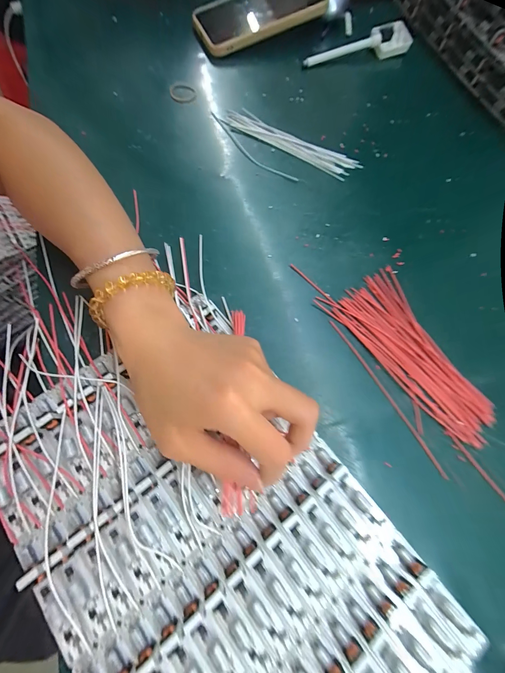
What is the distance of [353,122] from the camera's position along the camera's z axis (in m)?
0.302

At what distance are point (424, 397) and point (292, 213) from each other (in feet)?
0.660

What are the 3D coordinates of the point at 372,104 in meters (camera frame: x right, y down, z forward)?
(0.137, -0.265, 0.316)

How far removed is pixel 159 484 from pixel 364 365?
7.03 inches

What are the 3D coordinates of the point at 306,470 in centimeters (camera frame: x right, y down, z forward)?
(3.8, 9.4, 19.3)

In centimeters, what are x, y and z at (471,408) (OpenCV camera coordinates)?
(17.1, 5.6, 21.7)

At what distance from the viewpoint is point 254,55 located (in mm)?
324

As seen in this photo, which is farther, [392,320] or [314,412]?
[392,320]

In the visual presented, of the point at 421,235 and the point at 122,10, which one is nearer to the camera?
the point at 421,235

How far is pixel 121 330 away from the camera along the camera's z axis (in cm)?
17.2

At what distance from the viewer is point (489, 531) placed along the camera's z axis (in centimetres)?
18.8

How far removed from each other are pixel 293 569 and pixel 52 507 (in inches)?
6.29

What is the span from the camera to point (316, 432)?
0.206 metres

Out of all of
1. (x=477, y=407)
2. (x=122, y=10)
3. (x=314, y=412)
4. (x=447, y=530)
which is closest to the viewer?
(x=314, y=412)

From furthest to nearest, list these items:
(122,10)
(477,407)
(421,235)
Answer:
(122,10), (421,235), (477,407)

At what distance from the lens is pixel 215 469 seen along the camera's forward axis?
0.523ft

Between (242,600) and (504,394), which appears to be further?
(504,394)

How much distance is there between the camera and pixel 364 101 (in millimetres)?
313

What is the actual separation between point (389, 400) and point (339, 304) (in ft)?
0.289

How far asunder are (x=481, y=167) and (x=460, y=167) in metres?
0.026

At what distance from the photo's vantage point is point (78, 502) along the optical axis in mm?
183

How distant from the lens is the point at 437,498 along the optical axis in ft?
0.637

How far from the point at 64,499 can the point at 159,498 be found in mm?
63
